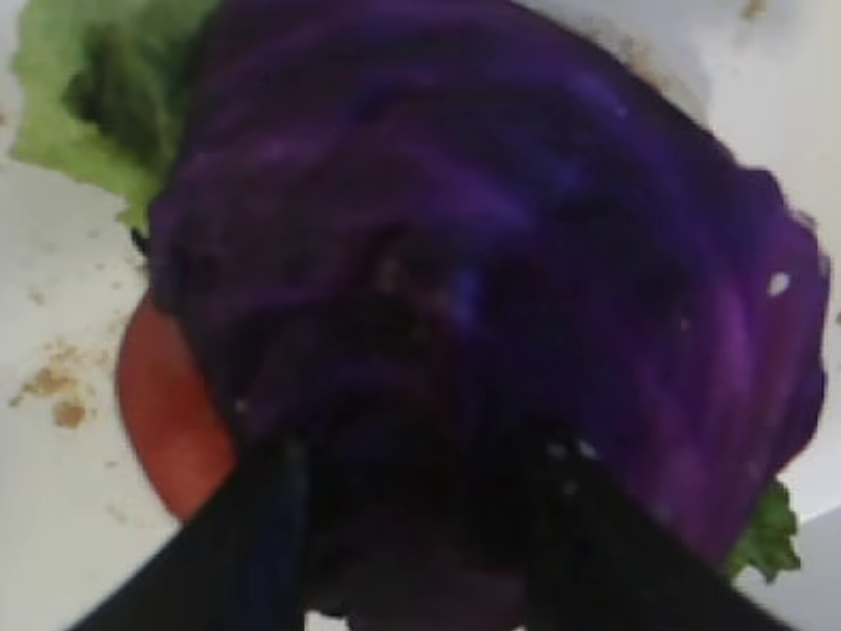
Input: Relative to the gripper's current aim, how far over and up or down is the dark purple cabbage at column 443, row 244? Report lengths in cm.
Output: 0.2 cm to the right and 3.4 cm up should do it.
